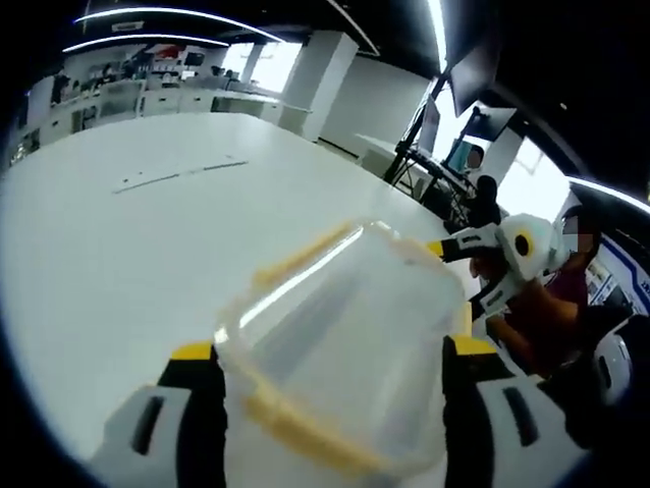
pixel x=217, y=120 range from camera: 26.2 in
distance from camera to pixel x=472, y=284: 15.0 in
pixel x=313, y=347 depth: 6.6 in
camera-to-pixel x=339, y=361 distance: 6.5 in
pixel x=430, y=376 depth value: 6.9 in
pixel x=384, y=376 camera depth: 6.5 in
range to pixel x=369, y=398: 5.6 in
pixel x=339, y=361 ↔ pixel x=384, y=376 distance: 1.8 in
